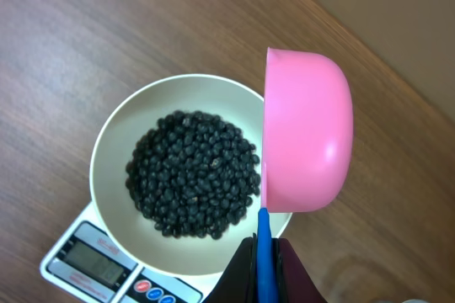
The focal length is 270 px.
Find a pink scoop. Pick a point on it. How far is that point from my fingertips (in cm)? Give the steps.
Where the fingertips would meet: at (266, 251), depth: about 9.5 cm
Pink scoop: at (307, 135), depth: about 10.7 cm
Ahead = object depth - fingertip depth = 10.7 - 9.5 = 1.2 cm
Right of the fingertips: about 1.6 cm
Down from the fingertips: about -4.1 cm
Straight-line distance = sqrt(ahead^2 + right^2 + down^2) = sqrt(1.2^2 + 1.6^2 + (-4.1)^2) = 4.6 cm
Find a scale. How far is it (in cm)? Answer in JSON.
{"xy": [87, 266], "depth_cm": 26.0}
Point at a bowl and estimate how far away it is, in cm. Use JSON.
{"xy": [188, 256], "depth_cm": 24.1}
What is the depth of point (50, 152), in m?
0.28
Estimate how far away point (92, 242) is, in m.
0.26
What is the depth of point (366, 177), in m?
0.39
